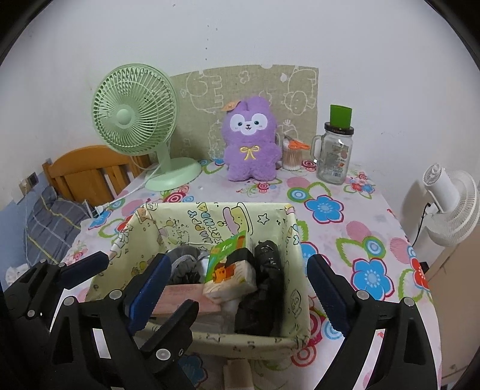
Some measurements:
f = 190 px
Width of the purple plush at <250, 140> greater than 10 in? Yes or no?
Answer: no
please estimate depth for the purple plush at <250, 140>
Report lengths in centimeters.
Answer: 40.2 cm
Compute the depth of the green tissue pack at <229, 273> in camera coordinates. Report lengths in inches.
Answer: 6.6 in
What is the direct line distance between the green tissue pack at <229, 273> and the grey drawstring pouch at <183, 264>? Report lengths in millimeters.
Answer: 71 mm
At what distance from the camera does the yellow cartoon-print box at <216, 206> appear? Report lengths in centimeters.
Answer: 21.4 cm
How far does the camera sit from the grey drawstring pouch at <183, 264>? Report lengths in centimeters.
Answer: 20.8 cm
